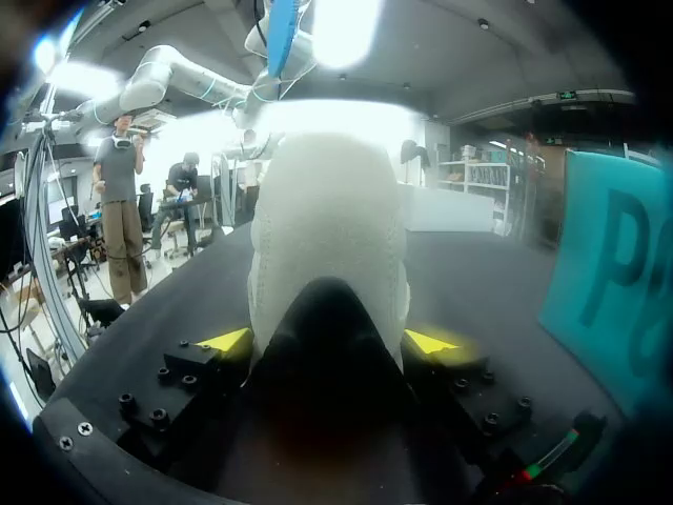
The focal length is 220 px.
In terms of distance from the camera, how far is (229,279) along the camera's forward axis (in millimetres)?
229

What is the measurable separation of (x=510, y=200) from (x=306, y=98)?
162.47 inches

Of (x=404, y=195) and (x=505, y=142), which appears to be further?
(x=505, y=142)

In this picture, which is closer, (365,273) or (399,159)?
(365,273)

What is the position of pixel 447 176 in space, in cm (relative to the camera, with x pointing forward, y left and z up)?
(416.8, -259.5, 174.1)

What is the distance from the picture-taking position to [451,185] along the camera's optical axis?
415.4 centimetres

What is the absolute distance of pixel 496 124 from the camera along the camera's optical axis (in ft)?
9.446

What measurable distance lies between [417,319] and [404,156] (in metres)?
4.921

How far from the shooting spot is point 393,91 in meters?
3.670

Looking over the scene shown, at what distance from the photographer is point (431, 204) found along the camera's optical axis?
457 millimetres

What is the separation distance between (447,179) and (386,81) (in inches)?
97.41

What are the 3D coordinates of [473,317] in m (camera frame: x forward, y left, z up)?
(0.157, -0.124, -0.053)

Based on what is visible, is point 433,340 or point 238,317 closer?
point 433,340

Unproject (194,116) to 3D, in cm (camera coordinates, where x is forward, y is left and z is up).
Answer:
(343.0, 292.0, 300.2)

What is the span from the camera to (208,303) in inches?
7.04

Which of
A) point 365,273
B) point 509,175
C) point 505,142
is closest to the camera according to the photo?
point 365,273

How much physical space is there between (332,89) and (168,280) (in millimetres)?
4810

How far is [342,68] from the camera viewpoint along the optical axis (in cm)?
303.0

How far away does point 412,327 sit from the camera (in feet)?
0.498

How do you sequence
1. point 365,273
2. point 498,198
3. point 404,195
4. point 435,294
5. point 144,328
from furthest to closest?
point 498,198 > point 404,195 > point 435,294 > point 144,328 > point 365,273

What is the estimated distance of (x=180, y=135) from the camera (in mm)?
3525

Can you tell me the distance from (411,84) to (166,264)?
206.27 inches

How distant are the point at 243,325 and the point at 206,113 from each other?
5.171 metres
